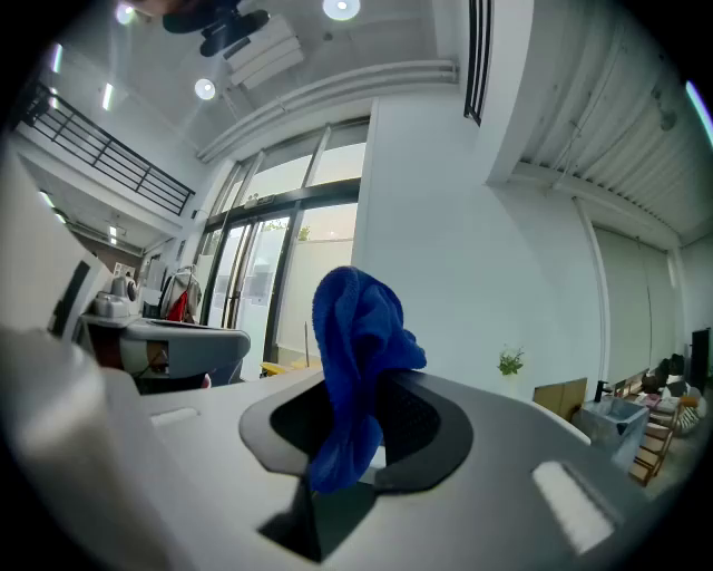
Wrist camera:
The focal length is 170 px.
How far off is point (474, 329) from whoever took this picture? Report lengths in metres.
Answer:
0.97
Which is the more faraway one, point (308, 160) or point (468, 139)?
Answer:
point (308, 160)
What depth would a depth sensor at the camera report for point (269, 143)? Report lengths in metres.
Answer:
2.89
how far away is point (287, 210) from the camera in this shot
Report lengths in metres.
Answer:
2.18
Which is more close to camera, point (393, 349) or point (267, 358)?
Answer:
point (393, 349)
